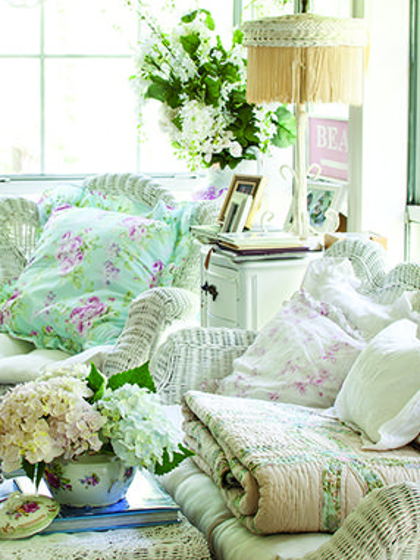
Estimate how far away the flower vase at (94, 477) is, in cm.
250.6
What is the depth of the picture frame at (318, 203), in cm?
433.6
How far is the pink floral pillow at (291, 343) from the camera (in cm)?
324.4
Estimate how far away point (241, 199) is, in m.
4.080
